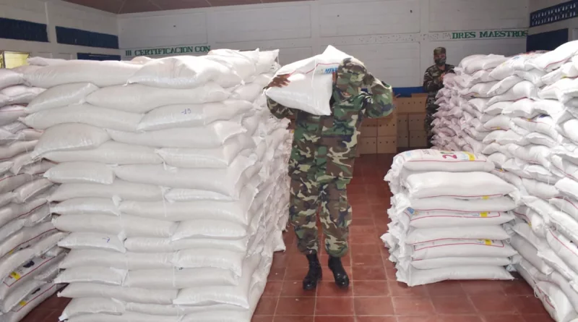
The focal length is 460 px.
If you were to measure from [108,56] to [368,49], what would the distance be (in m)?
4.58

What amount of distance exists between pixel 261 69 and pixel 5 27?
3456 millimetres

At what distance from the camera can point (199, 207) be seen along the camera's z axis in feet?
8.15

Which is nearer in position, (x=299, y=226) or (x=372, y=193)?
(x=299, y=226)

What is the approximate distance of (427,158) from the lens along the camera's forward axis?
3309mm

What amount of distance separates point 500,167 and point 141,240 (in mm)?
2590

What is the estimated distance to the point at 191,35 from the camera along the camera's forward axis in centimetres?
847

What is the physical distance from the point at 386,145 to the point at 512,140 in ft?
14.9

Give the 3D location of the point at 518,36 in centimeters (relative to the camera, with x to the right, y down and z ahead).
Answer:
(388, -210, 786)

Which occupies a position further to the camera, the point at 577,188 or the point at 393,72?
the point at 393,72

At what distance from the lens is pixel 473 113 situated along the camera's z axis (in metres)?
4.30

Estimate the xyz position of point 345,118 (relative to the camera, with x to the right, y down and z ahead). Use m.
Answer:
(0.36, -0.27, 2.91)

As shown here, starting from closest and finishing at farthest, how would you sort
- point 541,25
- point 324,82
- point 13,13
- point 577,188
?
point 577,188, point 324,82, point 13,13, point 541,25

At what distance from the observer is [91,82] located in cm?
246

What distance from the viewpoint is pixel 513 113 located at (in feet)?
10.6

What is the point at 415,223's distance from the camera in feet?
10.0

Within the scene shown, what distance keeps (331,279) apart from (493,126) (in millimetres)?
1764

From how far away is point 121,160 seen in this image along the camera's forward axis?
249 centimetres

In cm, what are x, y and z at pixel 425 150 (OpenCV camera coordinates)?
(103, -8, 348)

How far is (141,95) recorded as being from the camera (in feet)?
7.84

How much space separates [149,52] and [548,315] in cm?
779

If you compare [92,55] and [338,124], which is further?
[92,55]

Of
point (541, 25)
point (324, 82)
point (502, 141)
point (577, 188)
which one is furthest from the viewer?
point (541, 25)
